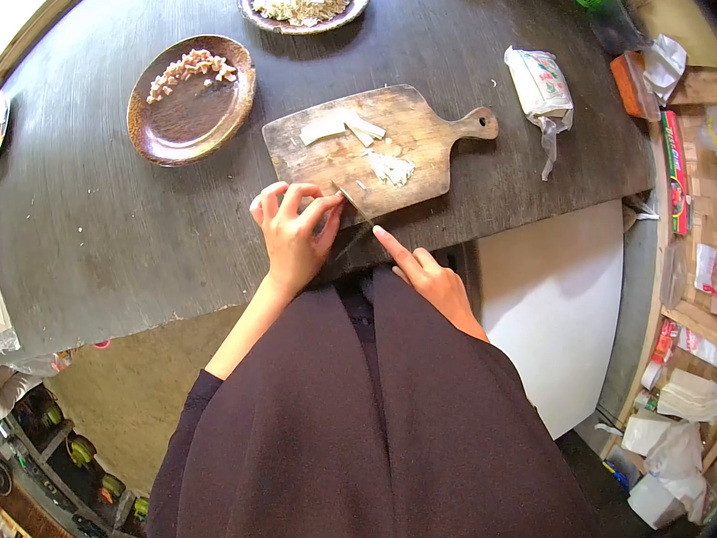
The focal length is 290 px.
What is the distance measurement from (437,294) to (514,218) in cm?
21.0

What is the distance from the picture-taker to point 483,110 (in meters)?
0.348

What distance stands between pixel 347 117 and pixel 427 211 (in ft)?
0.537

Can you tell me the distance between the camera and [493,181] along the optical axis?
39.0 cm

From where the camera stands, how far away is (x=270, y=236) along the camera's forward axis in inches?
12.65

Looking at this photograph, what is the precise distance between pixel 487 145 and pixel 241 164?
1.144ft

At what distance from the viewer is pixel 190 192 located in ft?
1.107

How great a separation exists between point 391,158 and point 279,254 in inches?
7.17

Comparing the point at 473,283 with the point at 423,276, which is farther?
the point at 473,283

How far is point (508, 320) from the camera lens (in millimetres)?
547

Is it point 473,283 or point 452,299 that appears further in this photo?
point 473,283

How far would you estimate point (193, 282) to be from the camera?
368 mm

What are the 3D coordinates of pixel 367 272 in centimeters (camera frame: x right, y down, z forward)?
(1.2, 0.5, 37.7)

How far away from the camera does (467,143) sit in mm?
369

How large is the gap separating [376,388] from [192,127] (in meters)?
0.377

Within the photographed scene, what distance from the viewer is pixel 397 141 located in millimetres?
345

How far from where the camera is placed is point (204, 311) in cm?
38.0

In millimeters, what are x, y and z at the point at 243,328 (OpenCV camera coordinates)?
(-145, 76, 343)

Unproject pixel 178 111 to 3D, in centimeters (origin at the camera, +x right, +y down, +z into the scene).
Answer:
(-24.1, -21.7, 29.8)

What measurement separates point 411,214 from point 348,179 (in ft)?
0.319
